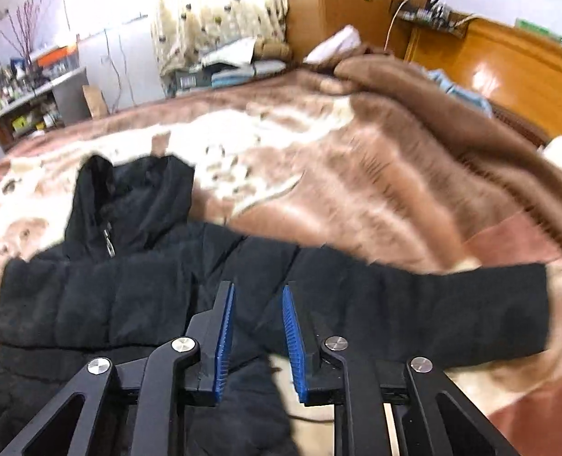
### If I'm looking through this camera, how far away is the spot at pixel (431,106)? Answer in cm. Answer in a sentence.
As far as I can tell, the spot at pixel (431,106) is 49.1 centimeters from the camera.

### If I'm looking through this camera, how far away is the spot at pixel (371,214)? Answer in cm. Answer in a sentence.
As far as I can tell, the spot at pixel (371,214) is 46.4 centimeters from the camera.

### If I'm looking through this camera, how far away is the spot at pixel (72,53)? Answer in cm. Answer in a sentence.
As far as I can tell, the spot at pixel (72,53) is 121.0 centimeters from the camera.

